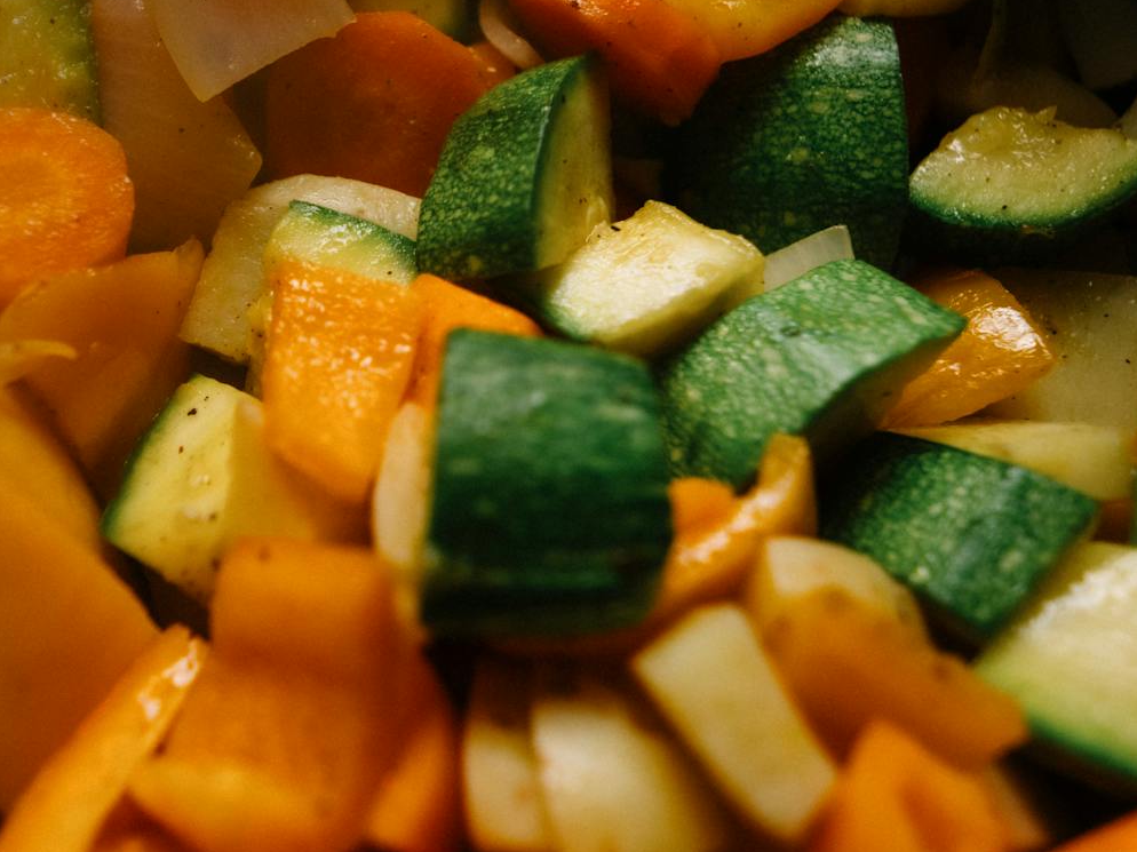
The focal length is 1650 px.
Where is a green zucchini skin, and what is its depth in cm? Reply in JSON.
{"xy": [798, 368], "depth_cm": 16.2}
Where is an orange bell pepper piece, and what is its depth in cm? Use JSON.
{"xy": [287, 719], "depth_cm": 15.1}
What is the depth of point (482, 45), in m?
0.200
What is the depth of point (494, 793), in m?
0.145
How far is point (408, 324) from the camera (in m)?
0.167
